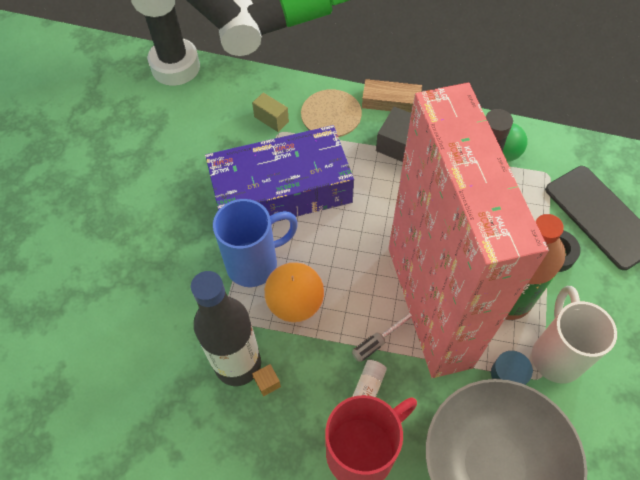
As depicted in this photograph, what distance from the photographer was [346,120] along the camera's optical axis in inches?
38.61

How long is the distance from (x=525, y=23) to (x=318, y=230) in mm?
1835

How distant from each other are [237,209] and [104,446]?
32.5 cm

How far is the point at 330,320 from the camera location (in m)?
0.822

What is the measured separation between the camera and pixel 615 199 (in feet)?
2.943

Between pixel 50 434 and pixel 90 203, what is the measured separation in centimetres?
32.8

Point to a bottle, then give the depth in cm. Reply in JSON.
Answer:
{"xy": [224, 331], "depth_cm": 64.6}

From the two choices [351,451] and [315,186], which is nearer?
[351,451]

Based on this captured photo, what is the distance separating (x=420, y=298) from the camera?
75.1 cm

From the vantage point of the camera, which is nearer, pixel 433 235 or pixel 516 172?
pixel 433 235

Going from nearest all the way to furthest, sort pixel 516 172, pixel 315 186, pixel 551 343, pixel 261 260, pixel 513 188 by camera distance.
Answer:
1. pixel 513 188
2. pixel 551 343
3. pixel 261 260
4. pixel 315 186
5. pixel 516 172

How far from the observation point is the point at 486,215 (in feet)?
1.748

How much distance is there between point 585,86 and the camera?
2.199 meters

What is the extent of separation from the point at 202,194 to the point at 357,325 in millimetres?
301

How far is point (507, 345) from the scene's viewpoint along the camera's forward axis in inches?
31.58

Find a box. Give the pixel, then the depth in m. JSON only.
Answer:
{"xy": [459, 230], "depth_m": 0.558}

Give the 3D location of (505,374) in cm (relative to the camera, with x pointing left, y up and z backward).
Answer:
(-22.2, -16.1, -75.7)

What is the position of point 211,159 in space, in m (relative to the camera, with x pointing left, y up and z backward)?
(0.150, 0.112, -0.875)

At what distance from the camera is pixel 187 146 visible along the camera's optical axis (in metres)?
0.965
